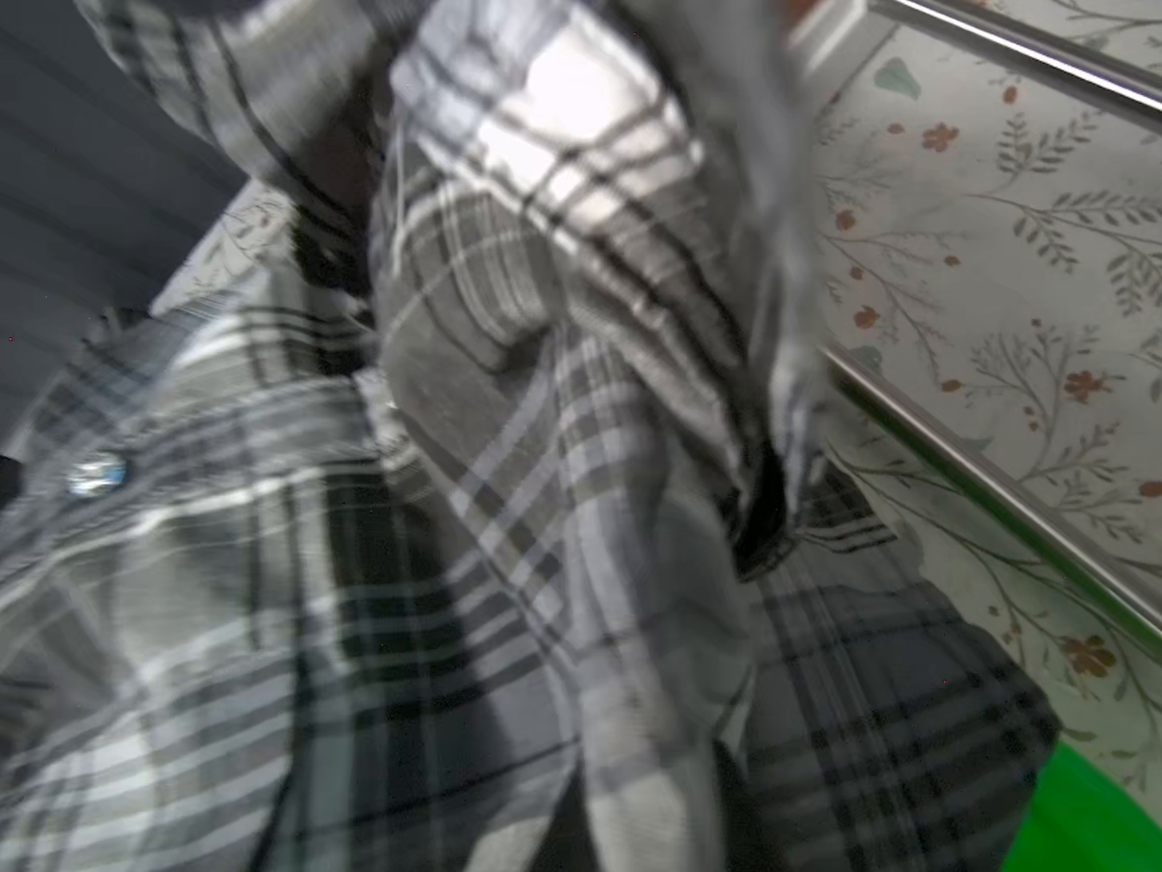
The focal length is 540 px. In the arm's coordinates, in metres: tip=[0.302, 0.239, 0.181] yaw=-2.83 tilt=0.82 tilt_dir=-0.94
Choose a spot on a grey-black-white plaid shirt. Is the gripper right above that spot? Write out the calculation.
Grey-black-white plaid shirt: pixel (379, 616)
Going straight down, the gripper lands at: (778, 702)
Error right in the picture ≈ -0.069 m
Error up in the picture ≈ 0.026 m
Picture right, in the arm's axes = (cos(yaw), sin(yaw)) = (cos(-2.83), sin(-2.83)) = (-0.952, -0.307)
Picture up, in the arm's axes = (-sin(yaw), cos(yaw)) = (0.307, -0.952)
Move = error right × picture right + error up × picture up = -0.069 × (-0.952, -0.307) + 0.026 × (0.307, -0.952) = (0.074, -0.004) m
Goal = tip + move = (0.302, 0.239) + (0.074, -0.004) = (0.376, 0.235) m
Distance to move = √(0.074² + (-0.004)²) = 0.074 m
Lined up (within 0.02 m)? 0.074 ≥ 0.02, so no
